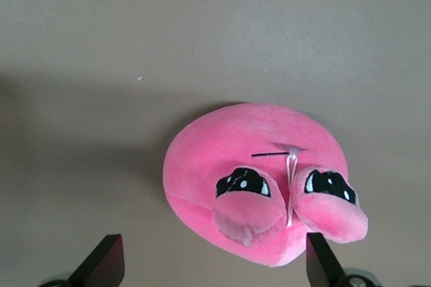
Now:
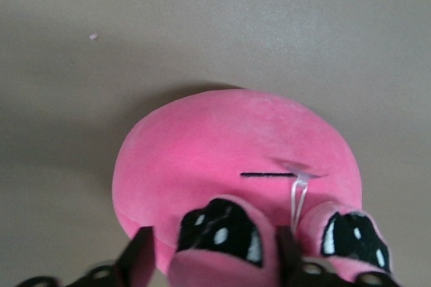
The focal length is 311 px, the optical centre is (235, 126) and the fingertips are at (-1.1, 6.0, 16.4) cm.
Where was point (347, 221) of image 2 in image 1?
[323, 175]
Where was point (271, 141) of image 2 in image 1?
[271, 133]
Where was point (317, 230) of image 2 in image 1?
[302, 179]
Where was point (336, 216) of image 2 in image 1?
[315, 172]
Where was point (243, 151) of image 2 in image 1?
[252, 141]
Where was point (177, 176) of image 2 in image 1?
[209, 162]
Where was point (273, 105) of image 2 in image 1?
[271, 110]
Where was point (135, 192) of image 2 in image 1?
[182, 177]
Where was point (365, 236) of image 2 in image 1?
[335, 183]
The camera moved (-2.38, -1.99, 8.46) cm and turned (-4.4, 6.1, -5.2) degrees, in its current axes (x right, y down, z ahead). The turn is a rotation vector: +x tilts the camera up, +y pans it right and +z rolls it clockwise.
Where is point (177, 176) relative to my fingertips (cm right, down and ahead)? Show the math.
In image 1: (209, 162)
Lens distortion: small
Corrected for the turn = (209, 162) rotated by (4.4, -6.1, 5.2) degrees = (173, 134)
Disparity in y = 134 − 176 = -42 px
Pixels from centre = 134 − 126 = 8 px
Depth = (focal length × move down − pixels from centre × move ahead) ÷ disparity = (311 × (-1.99) − 8 × 8.46) ÷ (-42) = (-618.89 − 67.68) ÷ (-42) = -686.57 ÷ (-42) = 16.3 cm
Right of the camera = (x − centre x) × depth ÷ focal length = (177 − 235) × 16.3 ÷ 311 = -3.0 cm
Down from the camera = (y − centre y) × depth ÷ focal length = (176 − 126) × 16.3 ÷ 311 = 2.6 cm
Offset = (right, down, depth) − fingertips = (-3.0, 2.6, 16.3) − (-1.1, 6.0, 16.4) = (-1.9, -3.4, -0.1) cm
Between the fingers? no
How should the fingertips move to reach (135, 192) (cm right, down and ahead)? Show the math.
In image 1: (182, 177)
Lens distortion: small
Corrected for the turn = (182, 177) rotated by (4.4, -6.1, 5.2) degrees = (144, 147)
Disparity in y = 147 − 192 = -45 px
Pixels from centre = 147 − 126 = 21 px
Depth = (focal length × move down − pixels from centre × move ahead) ÷ disparity = (311 × (-1.99) − 21 × 8.46) ÷ (-45) = (-618.89 − 177.66) ÷ (-45) = -796.55 ÷ (-45) = 17.7 cm
Right of the camera = (x − centre x) × depth ÷ focal length = (135 − 235) × 17.7 ÷ 311 = -5.7 cm
Down from the camera = (y − centre y) × depth ÷ focal length = (192 − 126) × 17.7 ÷ 311 = 3.8 cm
Offset = (right, down, depth) − fingertips = (-5.7, 3.8, 17.7) − (-1.1, 6.0, 16.4) = (-4.6, -2.2, 1.3) cm
Between the fingers? no
